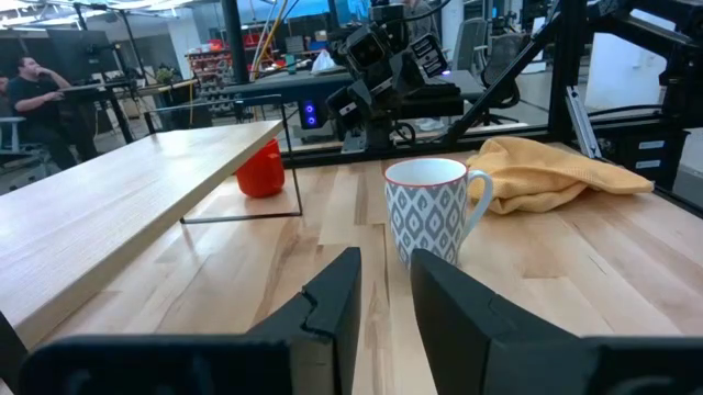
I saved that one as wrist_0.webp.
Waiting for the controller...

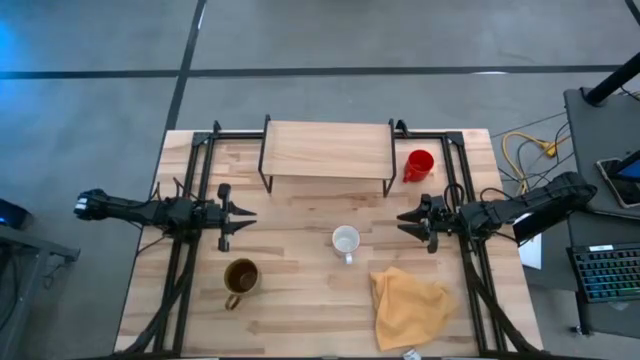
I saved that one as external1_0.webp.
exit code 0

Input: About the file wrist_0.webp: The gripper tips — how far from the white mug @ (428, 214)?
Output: Estimated at 8.6 inches.
